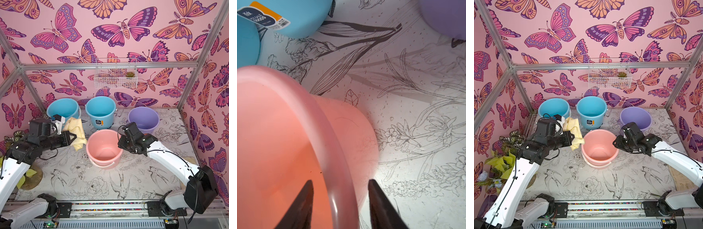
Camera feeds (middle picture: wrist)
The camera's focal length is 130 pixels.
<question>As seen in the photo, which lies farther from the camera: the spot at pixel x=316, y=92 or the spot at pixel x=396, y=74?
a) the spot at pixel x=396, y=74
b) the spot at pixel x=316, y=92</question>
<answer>b) the spot at pixel x=316, y=92</answer>
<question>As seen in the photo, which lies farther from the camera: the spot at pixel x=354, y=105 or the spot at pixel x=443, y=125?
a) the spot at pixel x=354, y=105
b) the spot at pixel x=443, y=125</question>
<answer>a) the spot at pixel x=354, y=105</answer>
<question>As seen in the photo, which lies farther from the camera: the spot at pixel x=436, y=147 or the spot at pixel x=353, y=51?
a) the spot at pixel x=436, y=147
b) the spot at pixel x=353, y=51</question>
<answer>b) the spot at pixel x=353, y=51</answer>
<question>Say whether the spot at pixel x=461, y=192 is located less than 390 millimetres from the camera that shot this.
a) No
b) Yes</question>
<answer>b) Yes</answer>
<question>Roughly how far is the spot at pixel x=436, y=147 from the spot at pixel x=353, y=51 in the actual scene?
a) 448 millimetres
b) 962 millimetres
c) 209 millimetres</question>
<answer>c) 209 millimetres</answer>
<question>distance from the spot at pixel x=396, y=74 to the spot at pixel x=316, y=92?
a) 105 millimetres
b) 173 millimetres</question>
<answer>b) 173 millimetres</answer>
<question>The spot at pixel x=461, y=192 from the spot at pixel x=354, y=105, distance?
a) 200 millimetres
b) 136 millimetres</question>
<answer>a) 200 millimetres</answer>
